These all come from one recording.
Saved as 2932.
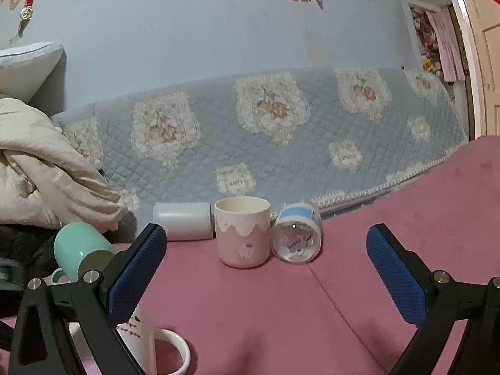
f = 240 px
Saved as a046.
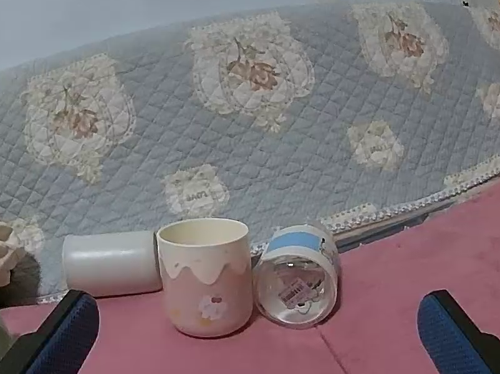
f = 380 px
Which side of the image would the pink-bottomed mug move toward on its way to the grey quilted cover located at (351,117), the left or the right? Right.
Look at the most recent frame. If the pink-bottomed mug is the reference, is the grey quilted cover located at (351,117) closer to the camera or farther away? Farther.
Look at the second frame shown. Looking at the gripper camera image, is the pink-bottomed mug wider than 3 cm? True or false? True.
